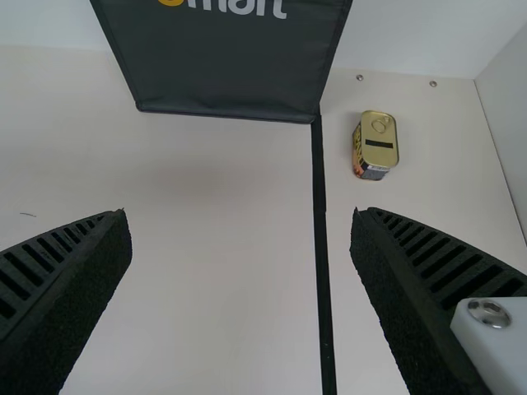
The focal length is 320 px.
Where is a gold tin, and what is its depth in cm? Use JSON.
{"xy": [375, 148], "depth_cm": 47.7}
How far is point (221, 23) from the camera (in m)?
0.384
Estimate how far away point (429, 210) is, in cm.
48.9
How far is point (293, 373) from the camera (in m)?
0.385
